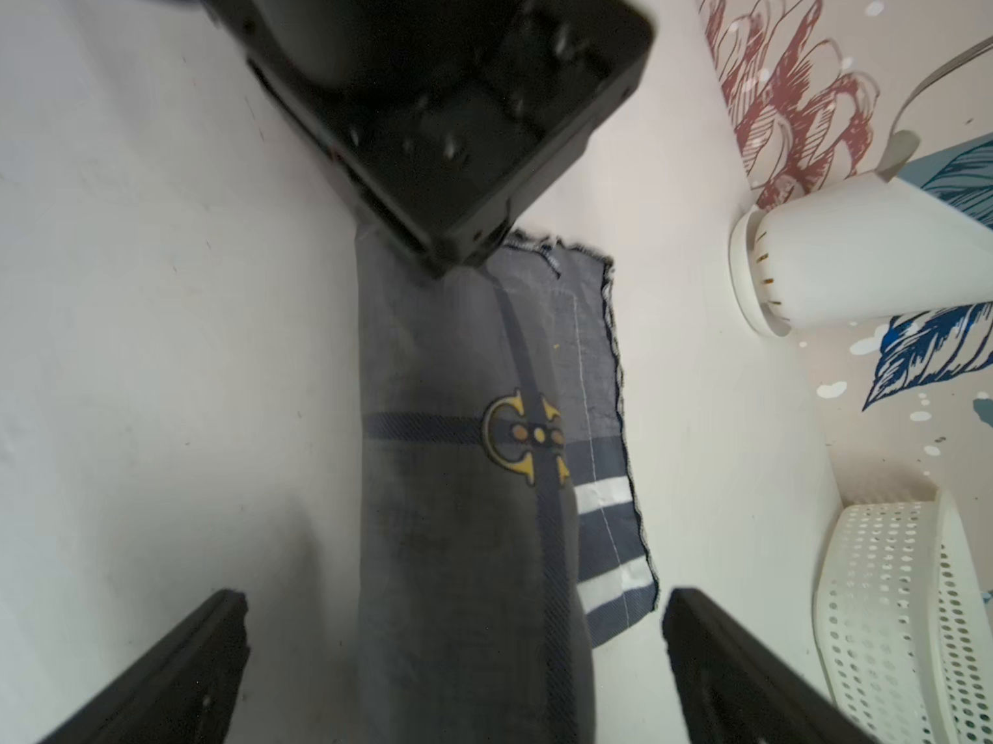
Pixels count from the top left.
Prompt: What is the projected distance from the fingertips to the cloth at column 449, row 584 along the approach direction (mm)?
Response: 20

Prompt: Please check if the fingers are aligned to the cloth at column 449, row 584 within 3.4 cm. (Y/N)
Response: Y

